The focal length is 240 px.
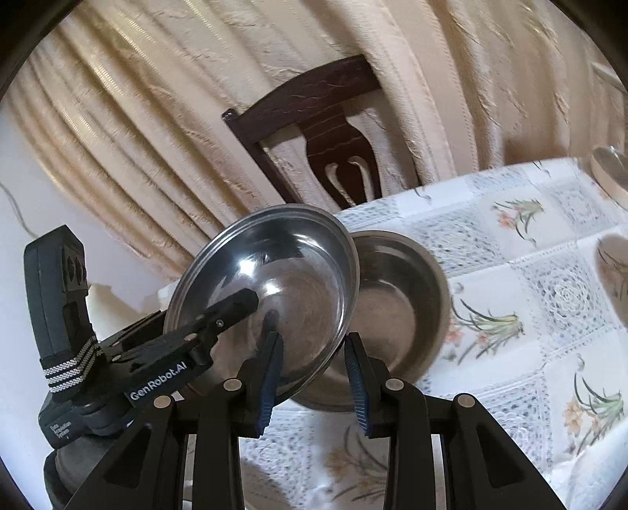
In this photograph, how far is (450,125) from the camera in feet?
1.099

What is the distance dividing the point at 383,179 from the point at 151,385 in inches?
24.87

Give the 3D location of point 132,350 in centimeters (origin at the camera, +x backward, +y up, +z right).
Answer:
(-9.9, -4.1, -9.9)

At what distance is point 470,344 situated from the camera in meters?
0.166

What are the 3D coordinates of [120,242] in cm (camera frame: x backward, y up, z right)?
(-79.7, 14.6, -85.1)

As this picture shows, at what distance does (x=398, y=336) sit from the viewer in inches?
7.62

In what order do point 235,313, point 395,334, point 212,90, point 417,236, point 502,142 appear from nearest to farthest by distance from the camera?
point 235,313 → point 395,334 → point 417,236 → point 502,142 → point 212,90

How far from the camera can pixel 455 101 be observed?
0.293m

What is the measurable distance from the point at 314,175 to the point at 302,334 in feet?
1.889

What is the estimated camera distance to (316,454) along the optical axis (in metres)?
0.169

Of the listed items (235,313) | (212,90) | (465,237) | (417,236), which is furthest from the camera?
(212,90)

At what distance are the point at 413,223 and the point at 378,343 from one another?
0.506 ft

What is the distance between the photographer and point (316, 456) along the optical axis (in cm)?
16.8

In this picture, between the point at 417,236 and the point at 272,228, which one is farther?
the point at 417,236

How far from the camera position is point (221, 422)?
0.058 metres

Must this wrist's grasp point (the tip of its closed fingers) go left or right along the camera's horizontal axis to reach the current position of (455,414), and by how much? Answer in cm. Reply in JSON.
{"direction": "right", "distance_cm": 4.4}

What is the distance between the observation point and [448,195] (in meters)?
0.263

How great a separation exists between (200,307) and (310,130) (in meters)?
0.478

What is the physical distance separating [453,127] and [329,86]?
0.262 metres

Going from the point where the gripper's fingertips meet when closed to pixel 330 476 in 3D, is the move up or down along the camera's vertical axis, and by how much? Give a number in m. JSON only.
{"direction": "down", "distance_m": 0.130}

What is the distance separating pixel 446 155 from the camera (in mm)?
387

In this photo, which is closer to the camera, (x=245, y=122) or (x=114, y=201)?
(x=245, y=122)

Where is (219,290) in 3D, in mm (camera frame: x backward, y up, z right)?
(-182, -12, -76)

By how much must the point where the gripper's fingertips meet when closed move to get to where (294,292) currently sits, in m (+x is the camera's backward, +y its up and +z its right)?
(-0.039, 0.025, -0.016)

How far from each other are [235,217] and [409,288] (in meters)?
0.551

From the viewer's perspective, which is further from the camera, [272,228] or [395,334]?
[395,334]

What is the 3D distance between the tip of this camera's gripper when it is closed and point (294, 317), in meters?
0.036
